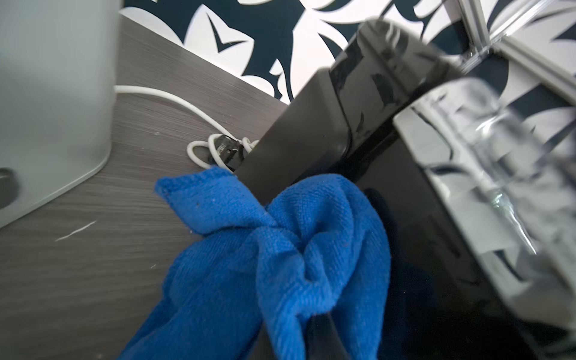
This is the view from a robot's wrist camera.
(1) Estimate the real-world distance between the spot at column 325, row 302 and the spot at column 90, row 282. Answer in millimeters. Format: JSON
Solution: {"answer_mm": 185}
(2) Checking: how far is the spot at column 437, row 172 from my camera right now (millimeters)? Format: JSON
Solution: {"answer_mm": 80}
(3) Can you tell how far the spot at column 211, row 92 is from the camera (millimeters)? Format: JSON
Solution: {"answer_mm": 358}
(4) Taking 70 millimeters as the threshold, is the spot at column 90, row 282 beyond it from the camera? Format: JSON
Solution: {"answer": true}
(5) Camera distance of the spot at column 202, row 45 (millimeters)? Format: JSON
Solution: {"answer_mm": 410}
